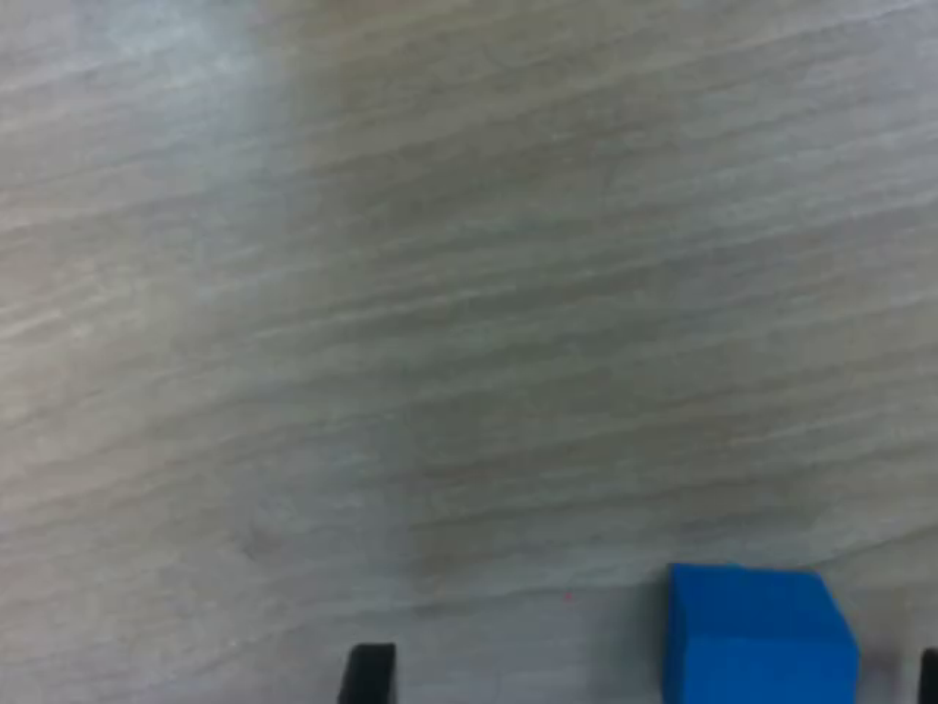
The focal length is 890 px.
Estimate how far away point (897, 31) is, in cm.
14.0
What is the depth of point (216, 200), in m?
0.158
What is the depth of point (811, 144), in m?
0.144
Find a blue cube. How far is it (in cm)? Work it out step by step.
Pixel: (764, 637)
Endpoints: (667, 634), (852, 634)
Apparent size = 852 - 667 = 185 px
True size ≈ 2.9 cm
Distance = focal length × true size / apparent size = 890 × 2.9 / 185 = 14.0 cm
